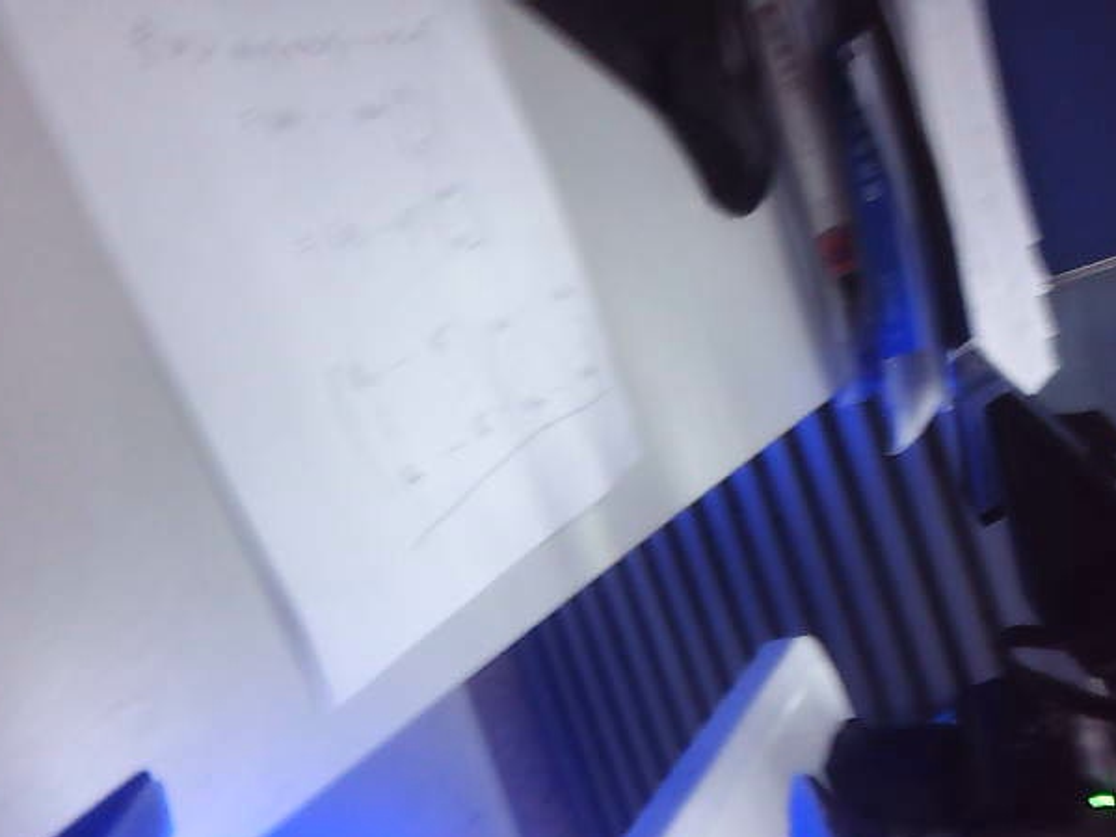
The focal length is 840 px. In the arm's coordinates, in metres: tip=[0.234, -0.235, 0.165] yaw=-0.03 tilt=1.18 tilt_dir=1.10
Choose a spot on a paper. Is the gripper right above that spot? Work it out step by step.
Paper: at (313, 186)
Where the gripper would land: (25, 828)
Gap right in the image ≈ 0.029 m
Gap up in the image ≈ 0.203 m
Image right, in the arm's axes = (cos(yaw), sin(yaw)) = (cos(-0.03), sin(-0.03)) = (1.000, -0.030)
Image up, in the arm's axes = (-sin(yaw), cos(yaw)) = (0.030, 1.000)
Move = gap right × image right + gap up × image up = 0.029 × (1.000, -0.030) + 0.203 × (0.030, 1.000) = (0.035, 0.202) m
Target = tip + move = (0.234, -0.235) + (0.035, 0.202) = (0.269, -0.033) m
Length of the move = √(0.035² + 0.202²) = 0.205 m
Lined up (within 0.02 m)? 0.205 ≥ 0.02, so no
